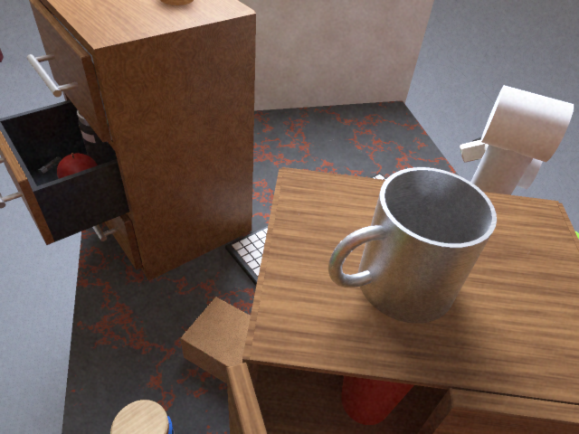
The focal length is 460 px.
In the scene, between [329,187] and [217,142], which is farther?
[217,142]

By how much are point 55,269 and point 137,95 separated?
1581mm

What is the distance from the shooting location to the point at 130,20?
2.009 feet

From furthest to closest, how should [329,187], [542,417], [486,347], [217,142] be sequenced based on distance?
[217,142] → [329,187] → [486,347] → [542,417]

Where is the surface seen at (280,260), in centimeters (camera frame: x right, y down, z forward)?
(-0.7, 3.7, 38.9)

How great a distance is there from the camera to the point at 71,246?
203.5cm

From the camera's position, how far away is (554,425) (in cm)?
31.2

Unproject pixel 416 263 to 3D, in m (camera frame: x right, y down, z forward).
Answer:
(0.085, 0.031, 0.309)

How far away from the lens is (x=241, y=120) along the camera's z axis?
0.77 metres

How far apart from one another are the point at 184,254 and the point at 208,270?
2.21 inches

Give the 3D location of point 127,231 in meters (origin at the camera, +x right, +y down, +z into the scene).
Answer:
(-0.276, 0.024, 0.787)

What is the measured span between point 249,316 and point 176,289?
0.584 ft

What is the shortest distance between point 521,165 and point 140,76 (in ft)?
1.62

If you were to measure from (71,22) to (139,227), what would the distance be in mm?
321

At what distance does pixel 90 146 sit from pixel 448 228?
2.081ft

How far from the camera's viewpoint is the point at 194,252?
90.1 cm

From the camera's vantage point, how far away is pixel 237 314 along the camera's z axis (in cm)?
75.7

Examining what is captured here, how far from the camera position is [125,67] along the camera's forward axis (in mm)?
585

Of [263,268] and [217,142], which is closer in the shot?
[263,268]

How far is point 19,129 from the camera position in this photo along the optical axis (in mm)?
772

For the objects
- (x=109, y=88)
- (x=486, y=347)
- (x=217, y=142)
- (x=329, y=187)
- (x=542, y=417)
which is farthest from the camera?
(x=217, y=142)

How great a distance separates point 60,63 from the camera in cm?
67.8

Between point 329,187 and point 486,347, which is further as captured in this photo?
point 329,187
